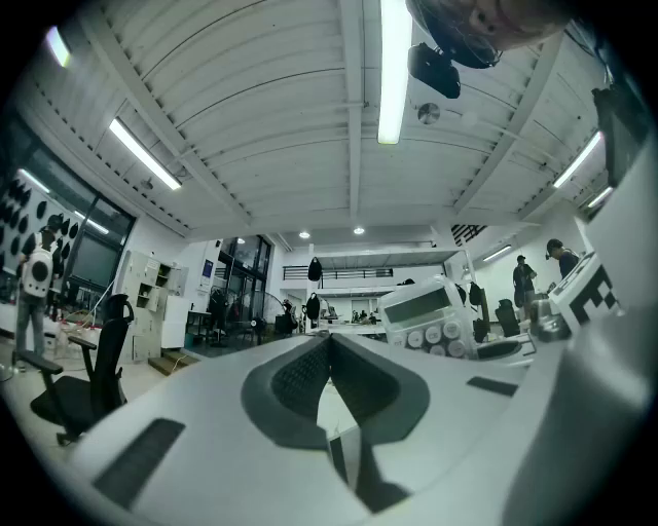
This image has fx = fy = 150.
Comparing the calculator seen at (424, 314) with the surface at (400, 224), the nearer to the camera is the calculator seen at (424, 314).
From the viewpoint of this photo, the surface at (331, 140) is 4.7 ft away.
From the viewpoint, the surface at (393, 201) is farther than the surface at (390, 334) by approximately 7.1 ft.
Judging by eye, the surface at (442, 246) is 7.1 ft from the camera.
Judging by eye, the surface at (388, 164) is 5.6 ft from the camera.
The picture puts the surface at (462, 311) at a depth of 0.4 ft.
